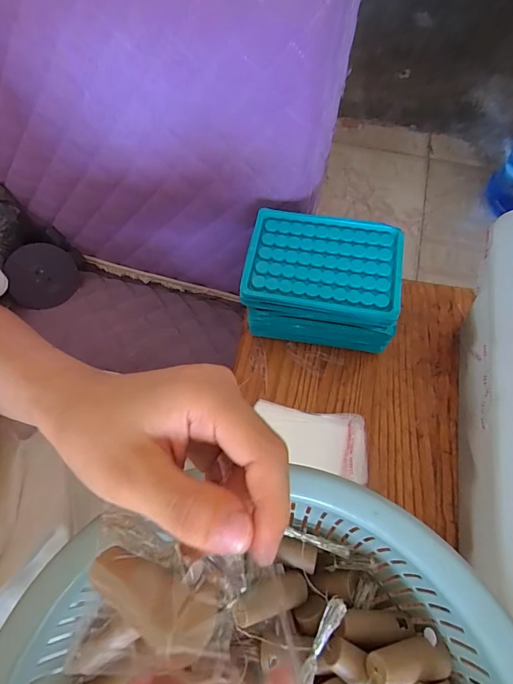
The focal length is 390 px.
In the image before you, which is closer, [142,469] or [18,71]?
[142,469]

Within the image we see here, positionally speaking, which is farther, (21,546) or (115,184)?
(115,184)

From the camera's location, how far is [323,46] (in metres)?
0.27

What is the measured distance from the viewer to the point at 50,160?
407 mm

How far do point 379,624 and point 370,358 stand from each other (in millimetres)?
216

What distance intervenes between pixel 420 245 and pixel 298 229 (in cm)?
80.1

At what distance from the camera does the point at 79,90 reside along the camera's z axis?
0.34 meters

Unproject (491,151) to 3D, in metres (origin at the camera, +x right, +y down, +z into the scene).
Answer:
(0.684, -0.556, 1.143)

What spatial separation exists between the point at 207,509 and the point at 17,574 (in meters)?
0.22

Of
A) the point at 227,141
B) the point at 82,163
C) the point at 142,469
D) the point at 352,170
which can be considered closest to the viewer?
the point at 142,469

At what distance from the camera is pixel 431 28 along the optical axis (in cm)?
129.8

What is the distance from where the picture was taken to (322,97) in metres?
0.30

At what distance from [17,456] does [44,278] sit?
0.931 ft

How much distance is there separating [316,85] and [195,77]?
91 millimetres

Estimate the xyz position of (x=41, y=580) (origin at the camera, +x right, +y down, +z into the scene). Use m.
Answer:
(-0.119, 0.132, 0.216)

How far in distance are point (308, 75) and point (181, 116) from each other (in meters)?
0.11

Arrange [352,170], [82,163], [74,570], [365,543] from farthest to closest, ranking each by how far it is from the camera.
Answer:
1. [352,170]
2. [82,163]
3. [365,543]
4. [74,570]

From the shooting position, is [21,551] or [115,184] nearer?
[21,551]

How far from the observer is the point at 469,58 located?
137.9 cm

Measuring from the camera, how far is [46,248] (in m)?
0.48

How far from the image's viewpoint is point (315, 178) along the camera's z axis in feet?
1.24

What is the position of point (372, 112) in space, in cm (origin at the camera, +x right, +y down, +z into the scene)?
(37.9, -74.9, 127.8)

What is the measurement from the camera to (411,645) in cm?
22.5
